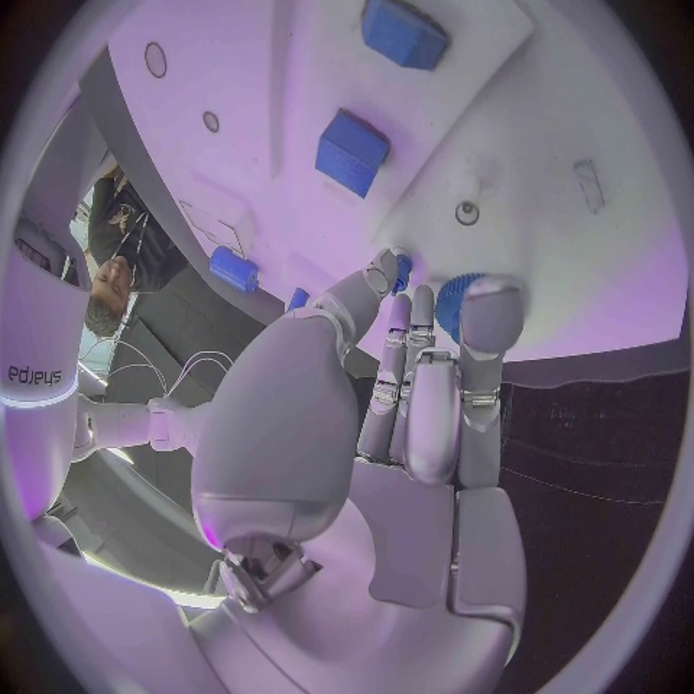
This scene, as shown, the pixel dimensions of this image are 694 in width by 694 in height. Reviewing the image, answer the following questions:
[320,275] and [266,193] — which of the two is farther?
[320,275]

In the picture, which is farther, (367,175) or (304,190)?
(304,190)

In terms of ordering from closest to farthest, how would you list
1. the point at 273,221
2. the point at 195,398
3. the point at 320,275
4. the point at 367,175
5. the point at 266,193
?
the point at 367,175 < the point at 266,193 < the point at 273,221 < the point at 320,275 < the point at 195,398

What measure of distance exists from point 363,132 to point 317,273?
0.405 feet

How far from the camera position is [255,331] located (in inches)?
41.18

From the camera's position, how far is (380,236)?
4.46 inches

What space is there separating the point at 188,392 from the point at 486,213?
54.77 inches

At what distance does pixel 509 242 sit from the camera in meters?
0.072

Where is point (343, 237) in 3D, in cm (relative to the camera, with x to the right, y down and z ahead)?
(-0.5, -6.0, 12.3)

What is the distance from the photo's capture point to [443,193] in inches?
2.81

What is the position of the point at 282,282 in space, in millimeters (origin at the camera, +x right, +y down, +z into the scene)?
(-87, -69, 237)

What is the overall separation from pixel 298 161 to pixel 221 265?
0.598 feet

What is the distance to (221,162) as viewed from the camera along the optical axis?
0.089 m

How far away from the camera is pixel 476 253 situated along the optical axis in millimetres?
90

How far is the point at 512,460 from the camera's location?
0.476 metres

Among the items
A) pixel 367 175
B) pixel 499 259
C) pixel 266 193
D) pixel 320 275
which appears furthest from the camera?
pixel 320 275

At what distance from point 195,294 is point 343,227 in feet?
4.375

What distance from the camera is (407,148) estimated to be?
57 mm

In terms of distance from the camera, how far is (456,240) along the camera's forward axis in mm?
90

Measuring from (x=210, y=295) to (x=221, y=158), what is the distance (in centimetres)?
123.0

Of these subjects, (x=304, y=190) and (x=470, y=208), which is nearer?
(x=470, y=208)

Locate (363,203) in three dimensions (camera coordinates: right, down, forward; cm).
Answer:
(0.7, -6.0, 8.9)

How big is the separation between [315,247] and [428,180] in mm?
99
